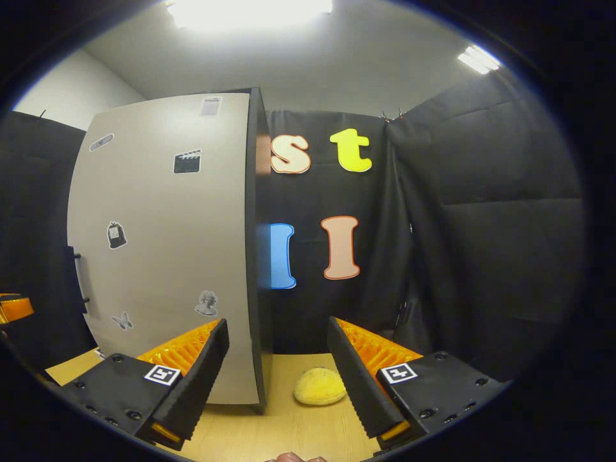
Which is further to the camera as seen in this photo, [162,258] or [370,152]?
[370,152]

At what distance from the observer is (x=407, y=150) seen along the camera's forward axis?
2.709 ft

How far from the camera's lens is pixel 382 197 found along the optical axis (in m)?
0.941

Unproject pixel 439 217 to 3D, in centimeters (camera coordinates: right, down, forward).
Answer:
(50.3, -6.1, 66.2)

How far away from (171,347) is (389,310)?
3.074 ft

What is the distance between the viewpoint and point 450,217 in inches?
24.04

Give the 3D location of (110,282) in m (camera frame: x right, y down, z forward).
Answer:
(-0.350, 0.106, 0.229)

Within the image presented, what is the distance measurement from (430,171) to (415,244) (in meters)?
0.352

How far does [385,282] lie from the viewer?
2.852 feet

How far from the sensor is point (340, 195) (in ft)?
3.014

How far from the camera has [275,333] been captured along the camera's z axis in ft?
2.684

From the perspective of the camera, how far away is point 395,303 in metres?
0.822

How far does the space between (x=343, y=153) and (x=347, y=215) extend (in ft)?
1.164

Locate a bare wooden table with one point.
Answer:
(282, 430)

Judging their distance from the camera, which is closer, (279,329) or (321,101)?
(279,329)

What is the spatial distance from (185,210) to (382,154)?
100.5cm

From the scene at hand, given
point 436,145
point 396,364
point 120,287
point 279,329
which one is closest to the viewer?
point 396,364

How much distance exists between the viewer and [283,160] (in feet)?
2.838
